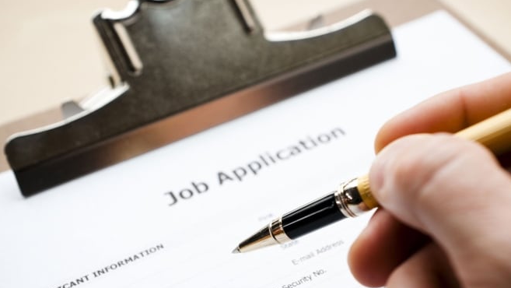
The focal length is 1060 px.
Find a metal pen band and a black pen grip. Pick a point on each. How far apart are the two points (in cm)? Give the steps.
Metal pen band: pixel (350, 199), depth ≈ 32.8 cm
Black pen grip: pixel (312, 216), depth ≈ 33.7 cm
Gap across the image ≈ 1.3 cm
Depth gap = 33.7 − 32.8 = 0.9 cm
Distance = √(gap across the image² + depth gap²) = √(1.3² + 0.9²) = 1.6 cm
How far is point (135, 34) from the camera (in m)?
0.421
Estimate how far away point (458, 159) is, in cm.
28.0
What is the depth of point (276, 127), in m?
0.429
